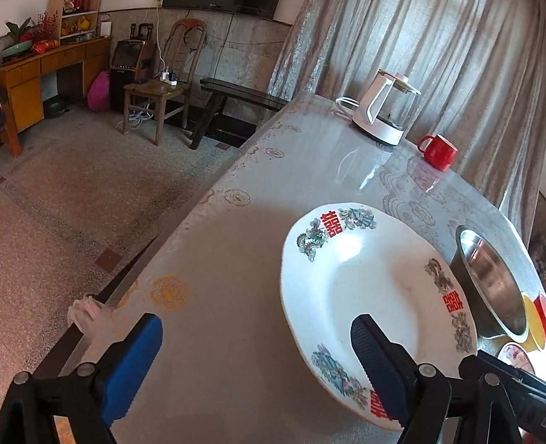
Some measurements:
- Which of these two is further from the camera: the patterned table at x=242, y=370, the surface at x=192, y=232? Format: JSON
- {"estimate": "surface at x=192, y=232"}
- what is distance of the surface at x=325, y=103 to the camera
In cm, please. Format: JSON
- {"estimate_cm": 65.6}
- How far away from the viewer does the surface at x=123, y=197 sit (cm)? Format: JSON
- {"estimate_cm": 125.8}
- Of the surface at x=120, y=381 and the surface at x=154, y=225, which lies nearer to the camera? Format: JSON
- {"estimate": "surface at x=120, y=381"}
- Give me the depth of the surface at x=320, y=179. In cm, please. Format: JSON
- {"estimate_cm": 32.1}
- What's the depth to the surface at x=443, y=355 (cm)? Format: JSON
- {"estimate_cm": 15.9}
